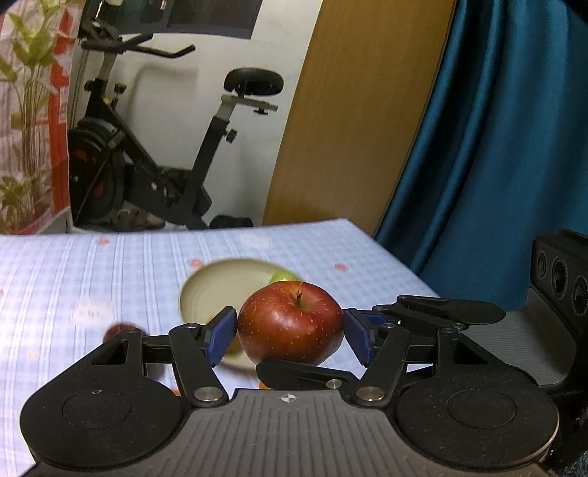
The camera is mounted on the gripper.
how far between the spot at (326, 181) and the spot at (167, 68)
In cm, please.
approx. 98.5 centimeters

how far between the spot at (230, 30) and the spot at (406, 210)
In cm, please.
approx. 106.8 centimeters

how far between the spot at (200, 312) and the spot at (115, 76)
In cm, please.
approx. 134.8 centimeters

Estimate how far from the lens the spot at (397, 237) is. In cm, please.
approx. 73.1 centimeters

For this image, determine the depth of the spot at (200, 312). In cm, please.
approx. 33.6 centimeters

